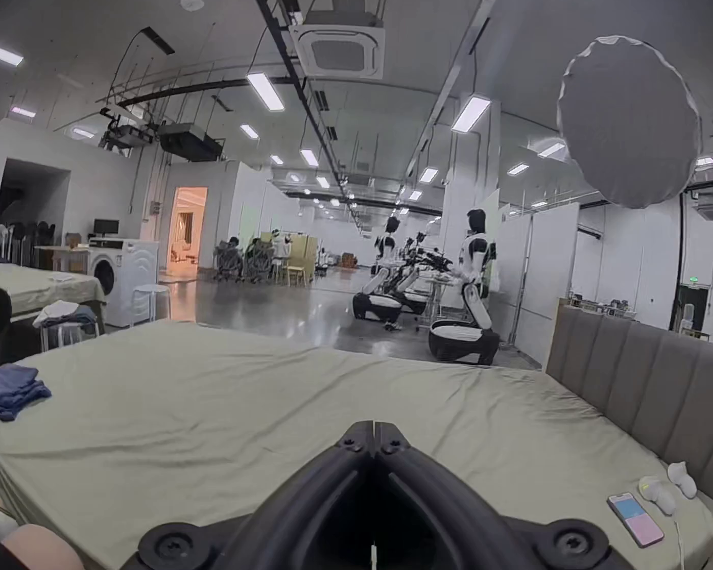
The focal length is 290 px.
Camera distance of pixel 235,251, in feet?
The depth is 22.2 feet.
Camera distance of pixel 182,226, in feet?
The depth is 24.7 feet.
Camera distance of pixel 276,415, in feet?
The depth is 2.2 feet.
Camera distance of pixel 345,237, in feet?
The depth is 28.6 feet.
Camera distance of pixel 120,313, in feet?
The depth is 7.3 feet.
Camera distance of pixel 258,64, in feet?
The depth is 16.6 feet.
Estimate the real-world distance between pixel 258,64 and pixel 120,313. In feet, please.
I get 19.3 feet.
